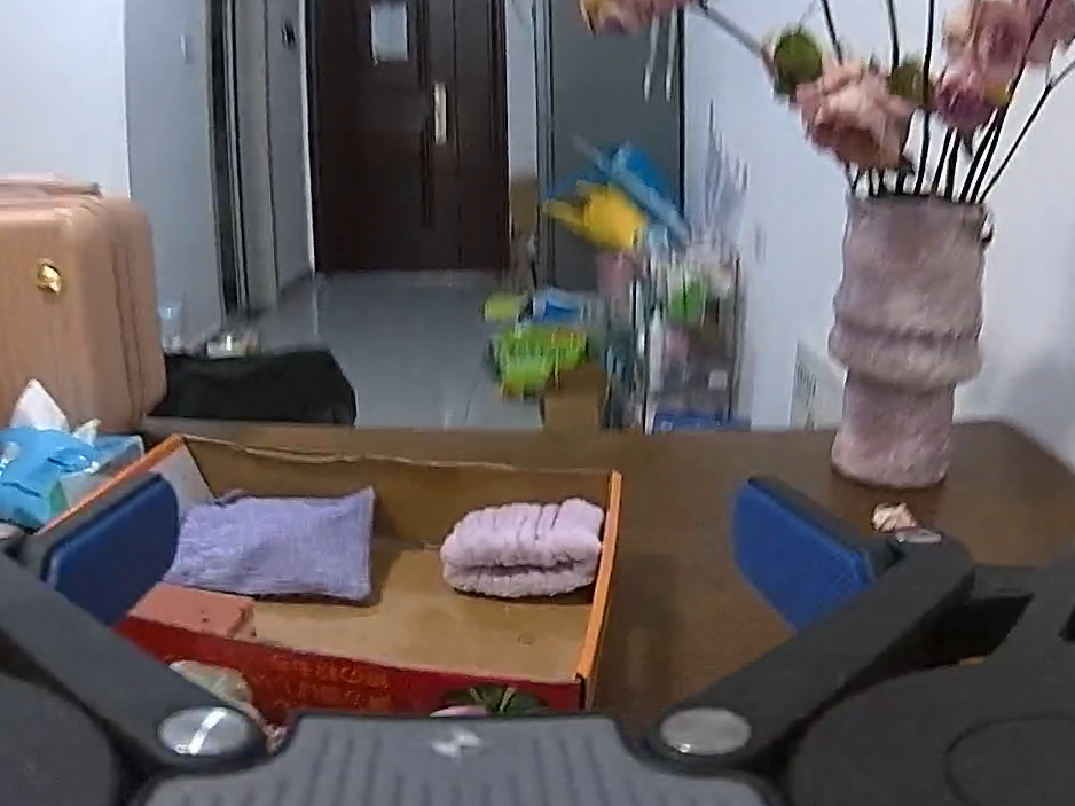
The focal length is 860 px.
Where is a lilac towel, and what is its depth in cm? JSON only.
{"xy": [517, 547], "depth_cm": 51.5}
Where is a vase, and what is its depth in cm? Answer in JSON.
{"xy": [912, 283], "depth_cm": 59.7}
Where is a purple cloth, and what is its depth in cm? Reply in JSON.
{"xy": [257, 547], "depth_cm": 53.2}
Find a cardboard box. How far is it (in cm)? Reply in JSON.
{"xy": [327, 656], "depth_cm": 35.8}
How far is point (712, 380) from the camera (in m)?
2.254
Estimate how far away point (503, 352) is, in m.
3.067
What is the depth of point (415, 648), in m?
0.472
